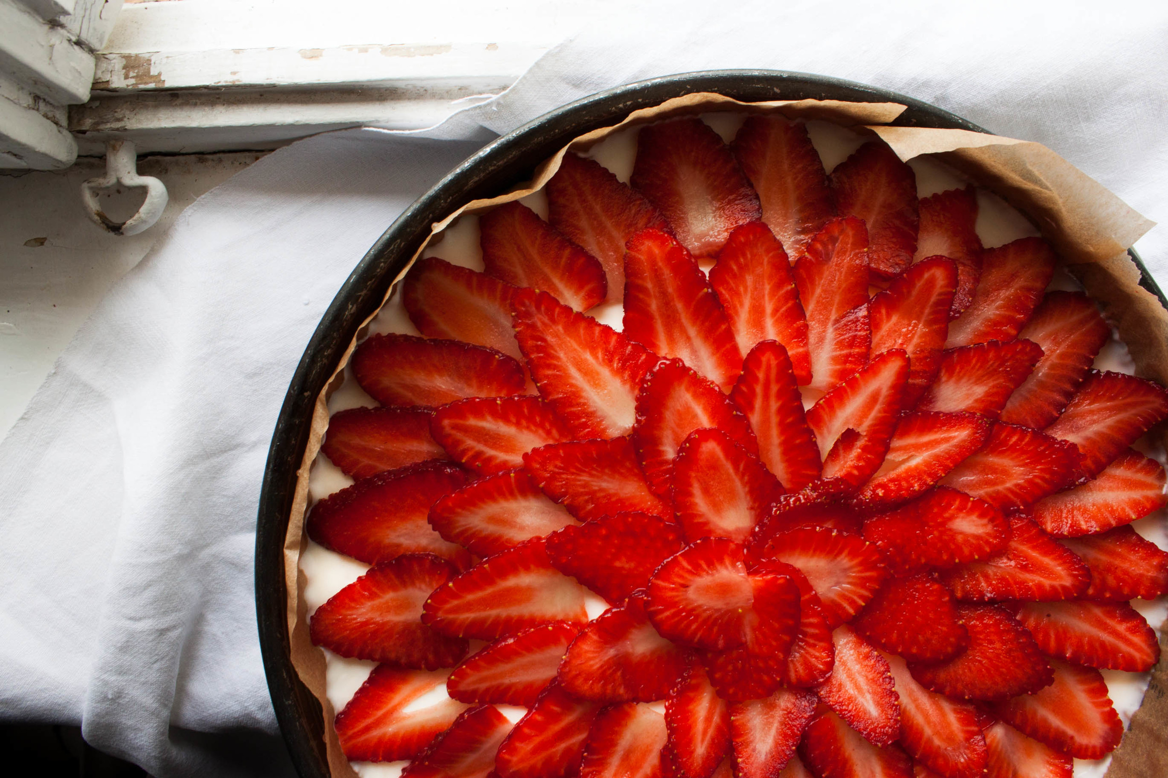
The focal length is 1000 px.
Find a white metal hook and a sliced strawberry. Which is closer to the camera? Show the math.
White metal hook: pixel (126, 179), depth ≈ 30.9 cm
Sliced strawberry: pixel (432, 371), depth ≈ 25.8 cm
Compare the depths: 25.8 < 30.9
Closer: sliced strawberry
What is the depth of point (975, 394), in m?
0.26
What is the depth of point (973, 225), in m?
0.27
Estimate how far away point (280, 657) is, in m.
0.25
